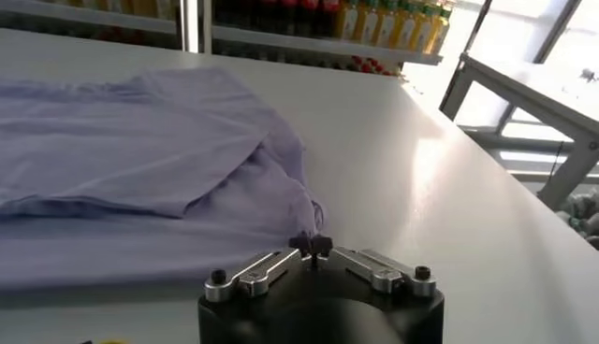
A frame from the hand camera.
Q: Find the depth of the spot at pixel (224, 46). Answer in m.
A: Roughly 1.229 meters.
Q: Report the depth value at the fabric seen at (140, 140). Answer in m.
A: Roughly 0.323 meters.
